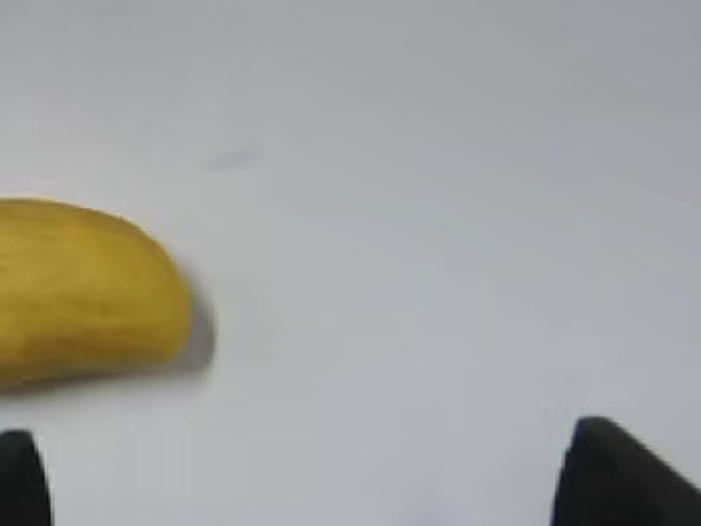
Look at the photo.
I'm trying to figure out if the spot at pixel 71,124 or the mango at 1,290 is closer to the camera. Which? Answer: The mango at 1,290 is closest.
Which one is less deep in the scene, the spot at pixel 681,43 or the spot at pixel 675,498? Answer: It looks like the spot at pixel 675,498 is nearer.
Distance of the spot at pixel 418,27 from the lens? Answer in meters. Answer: 0.429 m.
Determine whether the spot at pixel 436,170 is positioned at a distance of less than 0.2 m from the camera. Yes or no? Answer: No
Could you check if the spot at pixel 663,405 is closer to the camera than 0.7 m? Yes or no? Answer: Yes
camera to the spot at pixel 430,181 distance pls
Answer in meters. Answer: Maybe 0.401 m.
